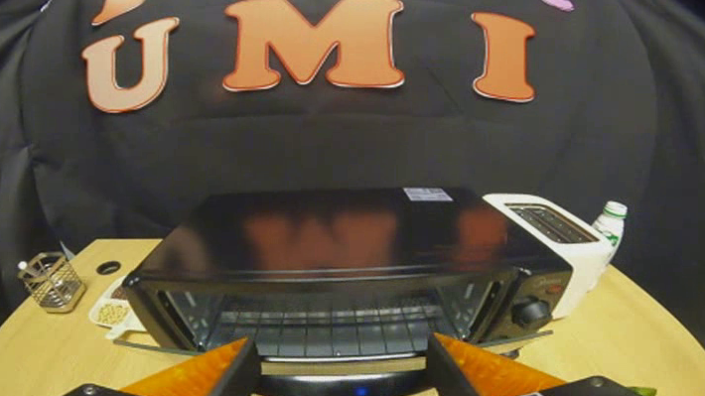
**Question:** Please report the distance between the lens and the control knob @ column 529, row 312.
a. 9in
b. 15in
**Answer:** a. 9in

**Question:** Find the distance between the green cap @ column 610, row 221 and the spot at pixel column 189, row 223.
a. 110in
b. 24in
c. 51in
d. 238in
**Answer:** b. 24in

**Question:** Guess how far the spot at pixel column 189, row 223 is from the lens.
a. 12in
b. 24in
**Answer:** a. 12in

**Question:** Okay, the toaster oven @ column 343, row 259 versus the green cap @ column 610, row 221: which one's closer to the camera?
a. the toaster oven
b. the green cap
**Answer:** a. the toaster oven

**Question:** When you look at this picture and think about how far things are from the camera, which would you say is nearer, the spot at pixel column 506, row 241 or the spot at pixel column 601, row 108?
a. the spot at pixel column 601, row 108
b. the spot at pixel column 506, row 241
**Answer:** b. the spot at pixel column 506, row 241

